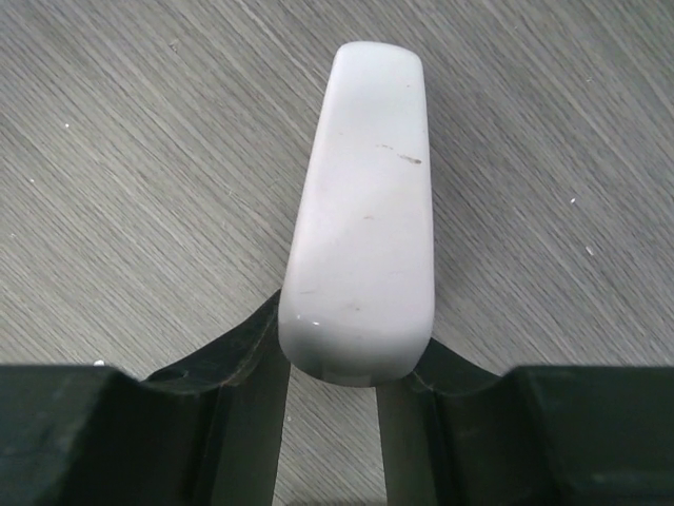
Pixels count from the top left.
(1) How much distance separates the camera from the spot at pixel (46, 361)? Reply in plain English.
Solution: 0.168 metres from the camera.
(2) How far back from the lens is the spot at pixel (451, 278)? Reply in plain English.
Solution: Estimated at 0.165 metres.
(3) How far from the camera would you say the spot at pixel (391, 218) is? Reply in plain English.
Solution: About 0.085 metres from the camera.
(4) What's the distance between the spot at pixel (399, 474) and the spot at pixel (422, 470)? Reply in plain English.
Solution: Approximately 0.022 metres.
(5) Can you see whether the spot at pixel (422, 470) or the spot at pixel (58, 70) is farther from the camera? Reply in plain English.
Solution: It would be the spot at pixel (58, 70).
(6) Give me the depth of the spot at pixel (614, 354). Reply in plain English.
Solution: The depth is 0.169 metres.
